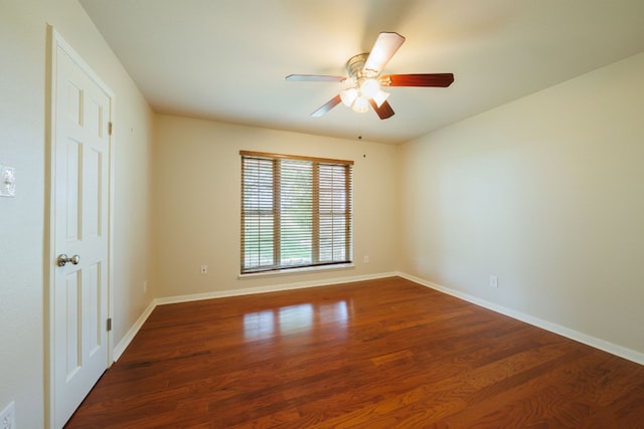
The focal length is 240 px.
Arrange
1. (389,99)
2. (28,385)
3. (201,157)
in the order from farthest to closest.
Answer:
(201,157), (389,99), (28,385)

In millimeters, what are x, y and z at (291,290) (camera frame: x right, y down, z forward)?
(-463, 1153, 3625)

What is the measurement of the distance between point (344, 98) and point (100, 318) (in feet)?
8.03

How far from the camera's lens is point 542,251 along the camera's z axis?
250 cm

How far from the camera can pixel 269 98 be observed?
263 cm

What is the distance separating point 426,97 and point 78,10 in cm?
287

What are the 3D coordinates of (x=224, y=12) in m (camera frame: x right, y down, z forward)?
(-0.61, -1.28, 1.52)

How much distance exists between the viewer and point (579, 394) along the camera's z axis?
1.58m

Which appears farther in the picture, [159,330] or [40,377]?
[159,330]

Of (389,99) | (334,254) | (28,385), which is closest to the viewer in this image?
(28,385)

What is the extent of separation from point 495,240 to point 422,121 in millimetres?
1812

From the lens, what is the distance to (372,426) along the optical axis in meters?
1.33

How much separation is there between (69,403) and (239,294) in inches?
81.3

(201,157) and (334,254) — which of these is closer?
(201,157)

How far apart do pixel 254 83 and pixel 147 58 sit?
85 cm

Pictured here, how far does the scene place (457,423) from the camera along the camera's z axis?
1.36m

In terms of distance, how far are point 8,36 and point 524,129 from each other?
3.85 metres

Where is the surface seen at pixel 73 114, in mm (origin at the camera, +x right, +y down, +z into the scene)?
(-1442, -585, 1398)

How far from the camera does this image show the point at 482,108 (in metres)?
2.91

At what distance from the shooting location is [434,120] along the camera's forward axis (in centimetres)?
329

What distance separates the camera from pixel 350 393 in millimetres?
1584

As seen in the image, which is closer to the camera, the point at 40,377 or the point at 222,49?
the point at 40,377

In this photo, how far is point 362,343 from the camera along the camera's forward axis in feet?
7.21
